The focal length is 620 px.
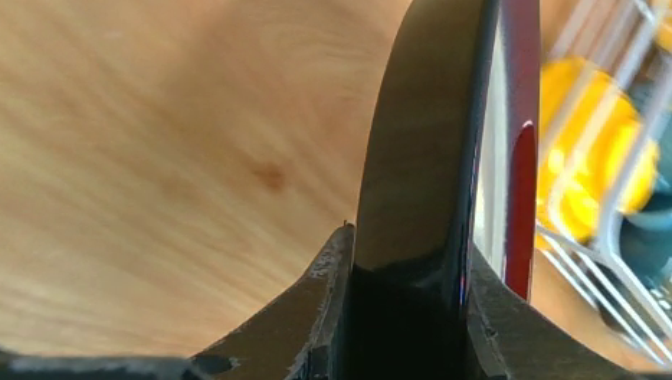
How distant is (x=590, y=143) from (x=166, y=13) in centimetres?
23.6

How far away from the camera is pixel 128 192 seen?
0.265 m

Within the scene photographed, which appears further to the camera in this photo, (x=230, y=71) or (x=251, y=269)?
(x=251, y=269)

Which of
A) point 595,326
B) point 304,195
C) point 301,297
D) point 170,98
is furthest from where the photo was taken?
point 595,326

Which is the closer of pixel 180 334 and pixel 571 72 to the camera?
pixel 180 334

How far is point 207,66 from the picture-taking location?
27.5 centimetres

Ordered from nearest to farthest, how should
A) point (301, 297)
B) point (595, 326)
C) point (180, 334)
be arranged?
point (301, 297) < point (180, 334) < point (595, 326)

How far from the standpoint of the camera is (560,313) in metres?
0.466

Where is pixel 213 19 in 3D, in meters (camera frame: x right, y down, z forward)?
(-0.052, -0.073, 0.273)

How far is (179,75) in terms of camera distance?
268 millimetres

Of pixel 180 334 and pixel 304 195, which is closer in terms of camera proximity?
pixel 180 334

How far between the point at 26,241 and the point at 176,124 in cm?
7.1

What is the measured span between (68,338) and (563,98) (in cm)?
28.2

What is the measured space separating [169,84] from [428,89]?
6.97 inches

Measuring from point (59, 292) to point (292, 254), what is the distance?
0.105 meters

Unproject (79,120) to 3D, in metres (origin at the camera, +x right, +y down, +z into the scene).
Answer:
(-0.097, -0.027, 0.250)

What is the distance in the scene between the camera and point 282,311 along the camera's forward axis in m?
0.097

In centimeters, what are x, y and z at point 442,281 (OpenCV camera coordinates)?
(1.8, 1.5, 10.4)

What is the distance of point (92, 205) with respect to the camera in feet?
0.848

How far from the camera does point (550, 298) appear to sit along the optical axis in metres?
0.454

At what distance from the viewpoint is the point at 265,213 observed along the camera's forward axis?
0.998ft

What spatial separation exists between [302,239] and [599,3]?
0.945 ft

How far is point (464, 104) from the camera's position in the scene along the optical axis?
0.107 meters
